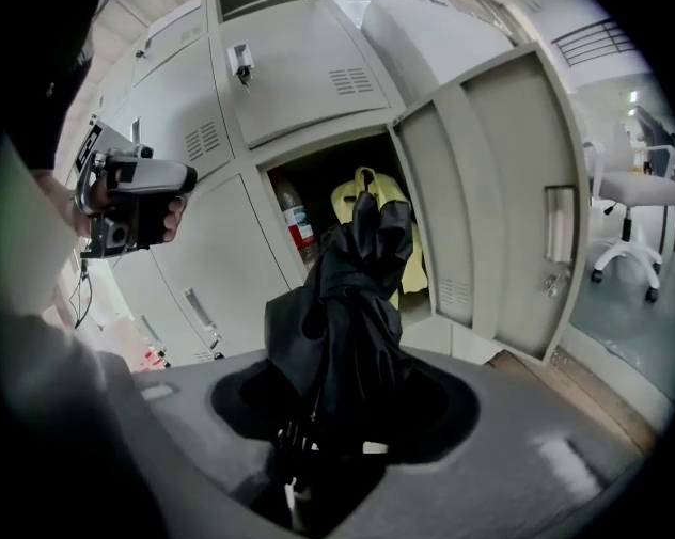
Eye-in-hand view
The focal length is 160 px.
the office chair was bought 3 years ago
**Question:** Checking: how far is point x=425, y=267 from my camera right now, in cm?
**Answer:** 30.6 centimetres.

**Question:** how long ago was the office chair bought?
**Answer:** 3 years ago

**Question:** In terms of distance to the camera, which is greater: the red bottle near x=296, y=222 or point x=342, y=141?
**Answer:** The red bottle near x=296, y=222.

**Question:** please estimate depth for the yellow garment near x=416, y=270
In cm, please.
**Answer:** 30.1 centimetres.

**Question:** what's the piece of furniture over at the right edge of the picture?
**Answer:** it's a light-coloured office chair on wheels.

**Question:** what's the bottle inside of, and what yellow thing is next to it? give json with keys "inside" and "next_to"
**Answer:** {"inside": "locker", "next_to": "yellow garment"}

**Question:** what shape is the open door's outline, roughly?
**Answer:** roughly rectangular

